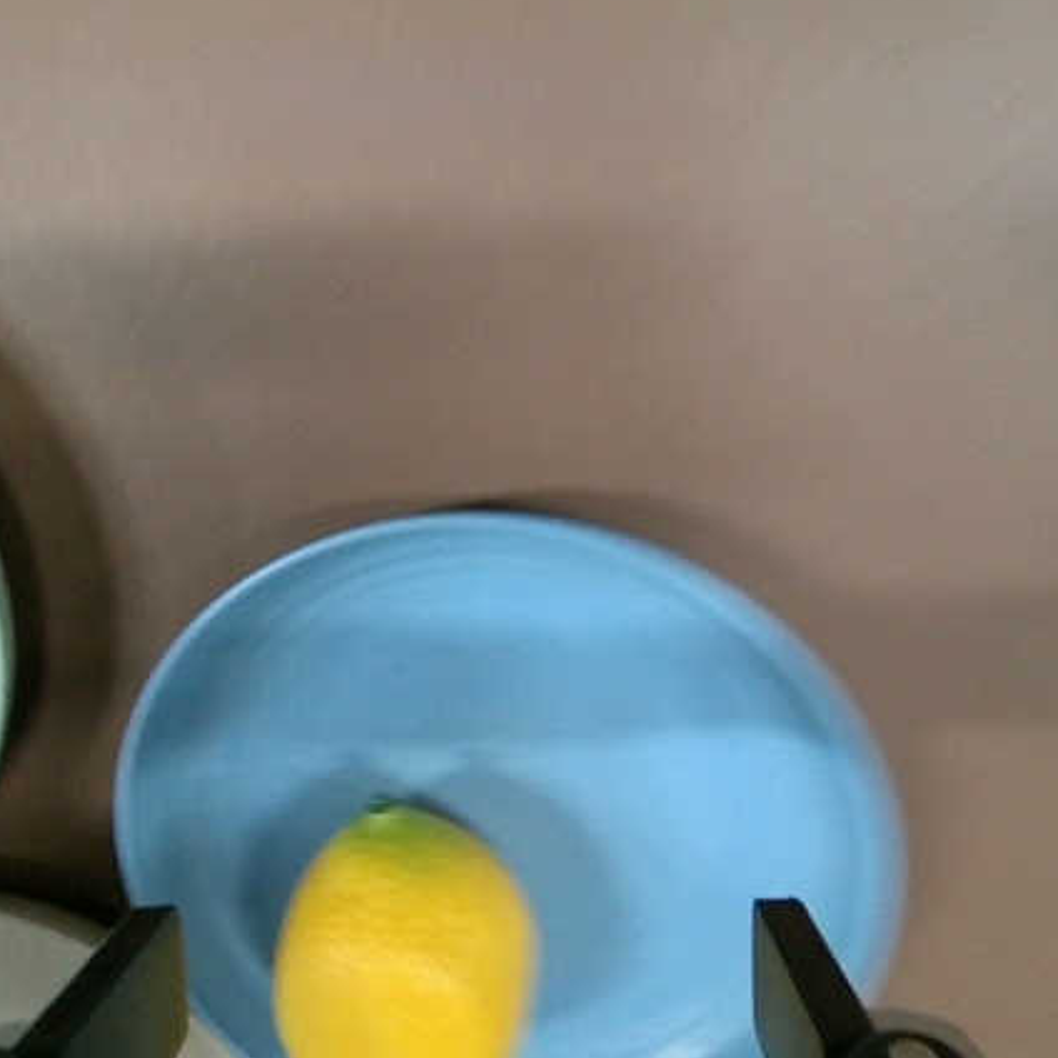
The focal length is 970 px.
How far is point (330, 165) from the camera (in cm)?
22.1
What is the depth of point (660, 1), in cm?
20.2
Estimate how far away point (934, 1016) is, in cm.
27.5
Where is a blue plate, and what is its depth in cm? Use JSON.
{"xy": [679, 734], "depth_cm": 24.8}
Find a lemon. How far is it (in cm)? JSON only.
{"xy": [405, 974], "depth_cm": 22.2}
